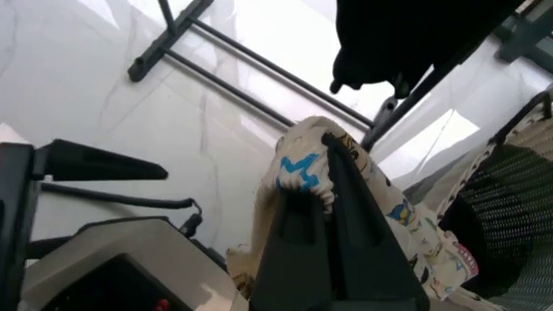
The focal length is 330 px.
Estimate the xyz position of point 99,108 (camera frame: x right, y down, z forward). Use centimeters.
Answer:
(-49.7, -13.2, 93.6)

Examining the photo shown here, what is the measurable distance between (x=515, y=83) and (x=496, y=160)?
1.694 feet

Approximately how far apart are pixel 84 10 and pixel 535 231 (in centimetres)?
142.3

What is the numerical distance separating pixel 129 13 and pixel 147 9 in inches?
2.10

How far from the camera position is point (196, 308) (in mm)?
601

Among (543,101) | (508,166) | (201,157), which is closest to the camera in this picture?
(543,101)

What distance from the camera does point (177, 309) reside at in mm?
597

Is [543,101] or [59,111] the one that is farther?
[59,111]

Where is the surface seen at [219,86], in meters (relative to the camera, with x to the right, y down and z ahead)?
(-0.170, -0.208, 0.989)

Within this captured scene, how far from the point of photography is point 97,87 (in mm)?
954

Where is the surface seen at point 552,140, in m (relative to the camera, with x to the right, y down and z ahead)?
(0.571, -0.030, 0.639)

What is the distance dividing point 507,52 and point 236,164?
98.4 cm

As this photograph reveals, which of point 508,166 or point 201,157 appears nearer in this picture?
point 508,166

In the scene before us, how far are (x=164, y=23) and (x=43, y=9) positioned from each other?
36.3cm

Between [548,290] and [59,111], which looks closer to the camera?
[548,290]

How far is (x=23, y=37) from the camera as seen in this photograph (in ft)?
3.222

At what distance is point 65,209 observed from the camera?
84.7 centimetres

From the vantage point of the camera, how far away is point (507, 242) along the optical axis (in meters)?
0.835

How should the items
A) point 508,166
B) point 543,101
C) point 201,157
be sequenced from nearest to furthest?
point 543,101, point 508,166, point 201,157

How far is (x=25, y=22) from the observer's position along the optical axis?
0.999 m

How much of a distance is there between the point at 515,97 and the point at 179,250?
115.7cm

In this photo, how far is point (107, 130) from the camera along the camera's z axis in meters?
0.919

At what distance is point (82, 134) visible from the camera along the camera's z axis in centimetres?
91.0
